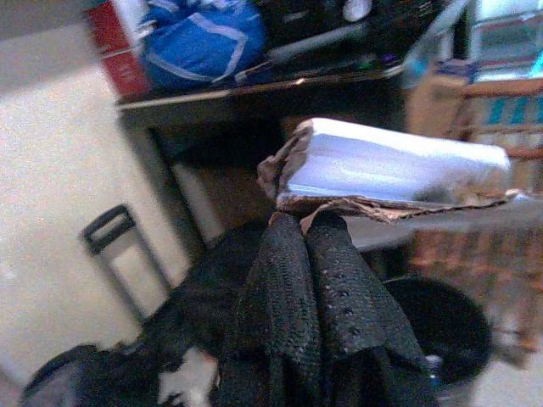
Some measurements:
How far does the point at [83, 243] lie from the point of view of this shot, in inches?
It's roughly 34.4in from the lens.
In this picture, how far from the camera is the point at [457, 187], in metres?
I'd estimate 0.114m.
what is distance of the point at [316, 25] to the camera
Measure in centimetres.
Somewhere near 88.3cm.
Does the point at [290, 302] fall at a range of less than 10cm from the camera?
Yep.
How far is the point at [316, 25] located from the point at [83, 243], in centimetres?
About 82.2cm, straight-line.
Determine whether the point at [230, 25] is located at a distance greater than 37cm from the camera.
Yep.
